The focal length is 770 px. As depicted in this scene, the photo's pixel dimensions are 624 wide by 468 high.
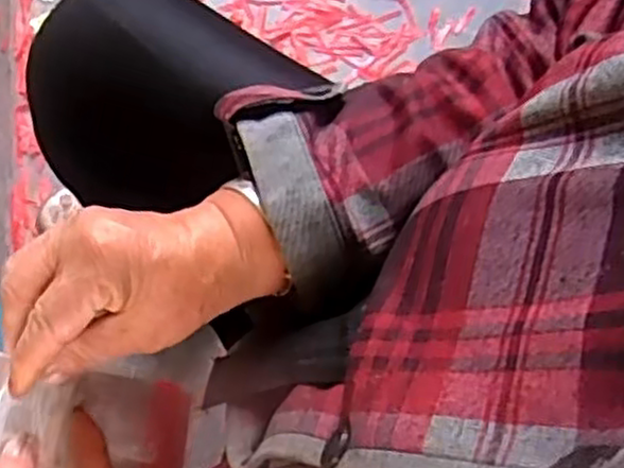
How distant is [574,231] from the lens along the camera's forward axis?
246 millimetres

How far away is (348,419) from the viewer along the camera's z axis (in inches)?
10.46

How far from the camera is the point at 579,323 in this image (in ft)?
0.74

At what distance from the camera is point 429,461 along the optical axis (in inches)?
9.12

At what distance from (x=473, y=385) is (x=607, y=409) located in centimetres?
4.0

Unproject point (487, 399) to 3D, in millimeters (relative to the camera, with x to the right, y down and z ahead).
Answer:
(49, 48, 232)

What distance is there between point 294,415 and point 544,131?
146 millimetres

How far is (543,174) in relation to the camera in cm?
27.0

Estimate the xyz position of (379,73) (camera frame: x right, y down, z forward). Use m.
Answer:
(0.079, -0.198, 0.980)

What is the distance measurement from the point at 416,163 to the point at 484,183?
3.25 inches

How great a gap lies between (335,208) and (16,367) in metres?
0.16

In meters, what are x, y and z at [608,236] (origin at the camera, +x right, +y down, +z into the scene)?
(0.082, 0.001, 0.234)

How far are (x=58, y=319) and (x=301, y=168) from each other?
0.13m

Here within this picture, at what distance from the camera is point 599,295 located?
0.23 meters

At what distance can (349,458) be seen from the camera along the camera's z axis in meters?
0.25

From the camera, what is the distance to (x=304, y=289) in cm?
36.4

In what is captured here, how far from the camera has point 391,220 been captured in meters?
0.37
